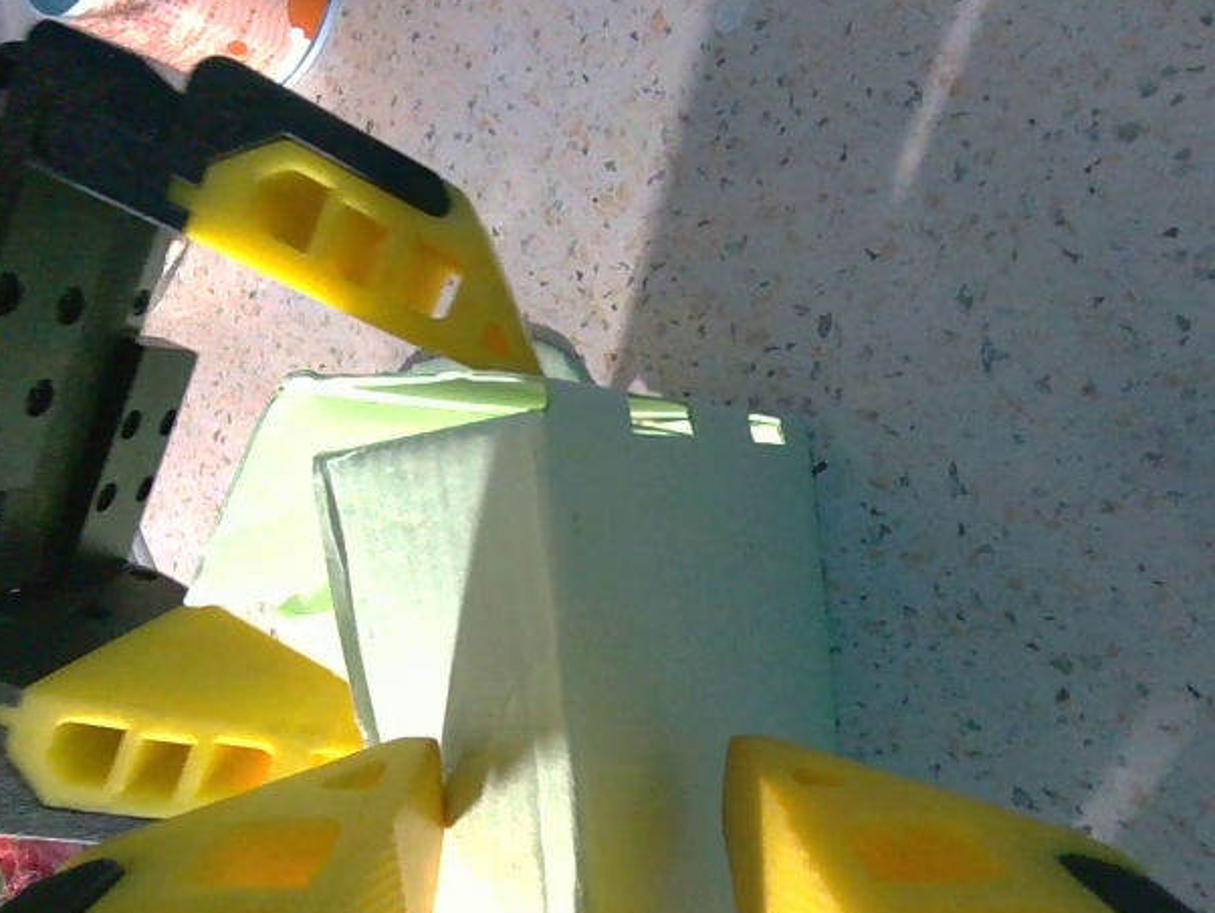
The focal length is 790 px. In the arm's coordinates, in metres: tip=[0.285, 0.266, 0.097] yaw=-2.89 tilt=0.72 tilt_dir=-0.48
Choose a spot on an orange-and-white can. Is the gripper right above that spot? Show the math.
Orange-and-white can: pixel (275, 31)
Going straight down, the gripper lands at: (583, 776)
Error right in the picture: about -0.158 m
Error up in the picture: about 0.174 m
Picture right, in the arm's axes = (cos(yaw), sin(yaw)) = (cos(-2.89), sin(-2.89)) = (-0.969, -0.249)
Picture up, in the arm's axes = (-sin(yaw), cos(yaw)) = (0.249, -0.969)
Move = error right * picture right + error up * picture up = -0.158 * (-0.969, -0.249) + 0.174 * (0.249, -0.969) = (0.196, -0.129) m
Goal = tip + move = (0.285, 0.266) + (0.196, -0.129) = (0.481, 0.137) m
Distance to move = sqrt(0.196^2 + (-0.129)^2) = 0.235 m
Lined up (within 0.02 m)? 0.235 >= 0.02, so no
